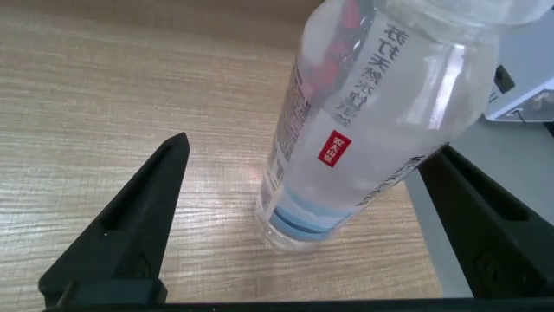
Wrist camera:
Q1. How far off is the spot at 324,116 from whoever took this picture? Answer in m.
A1. Around 0.085m.

Q2. Camera-to-spot at 360,254 range? Answer in m.
A2. I'd say 0.211m.

Q3. Can you tell if the spot at 383,149 is closer to the camera than the spot at 266,106? Write 1 for yes and 0 for no.
A3. 1

